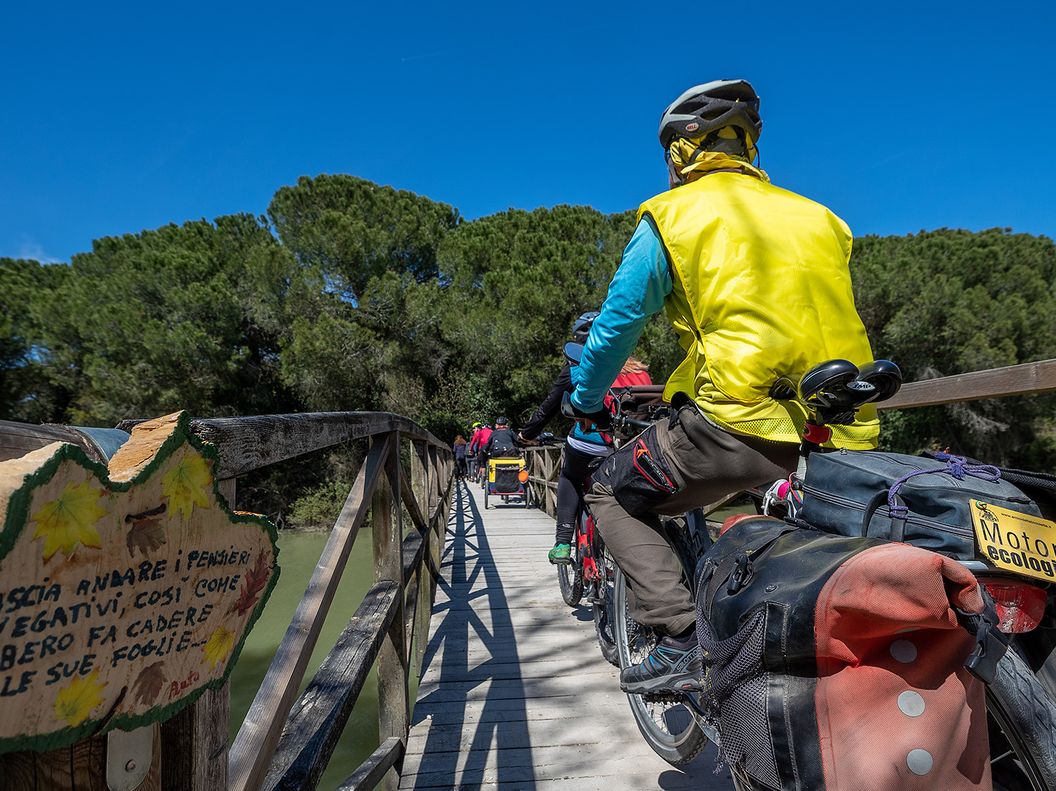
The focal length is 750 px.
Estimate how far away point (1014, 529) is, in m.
1.06
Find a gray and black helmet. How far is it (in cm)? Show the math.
Pixel: (712, 111)
Edge pixels: (661, 122), (760, 99)
Apparent size = sqrt((760 - 661)^2 + (122 - 99)^2) = 102 px
Physical size: about 23.0 cm
Distance from the camera = focal length * physical size / apparent size = 750 * 23.0 / 102 = 169.1 cm
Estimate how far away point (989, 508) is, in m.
1.07
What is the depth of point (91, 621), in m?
0.63
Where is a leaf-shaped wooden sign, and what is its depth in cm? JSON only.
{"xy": [60, 601], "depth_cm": 61.2}
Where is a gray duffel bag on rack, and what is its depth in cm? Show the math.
Pixel: (905, 498)
Edge pixels: (803, 490), (1041, 513)
Apparent size = sqrt((1041 - 803)^2 + (513 - 490)^2) = 239 px
Physical size: about 37.3 cm
Distance from the camera = focal length * physical size / apparent size = 750 * 37.3 / 239 = 117.1 cm
